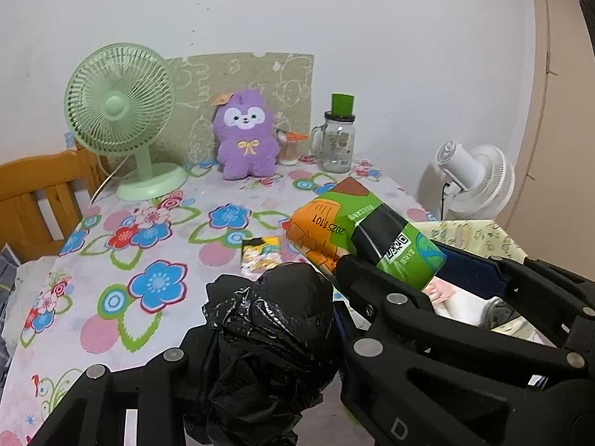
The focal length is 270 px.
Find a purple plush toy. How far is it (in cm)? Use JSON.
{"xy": [248, 136], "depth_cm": 54.7}
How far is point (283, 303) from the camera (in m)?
0.088
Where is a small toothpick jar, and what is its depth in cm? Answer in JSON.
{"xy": [289, 149], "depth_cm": 62.5}
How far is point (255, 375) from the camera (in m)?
0.073
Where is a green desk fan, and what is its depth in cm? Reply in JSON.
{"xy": [121, 114], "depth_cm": 36.3}
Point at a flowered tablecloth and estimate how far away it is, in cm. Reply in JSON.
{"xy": [154, 245], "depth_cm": 38.7}
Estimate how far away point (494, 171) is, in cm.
60.1
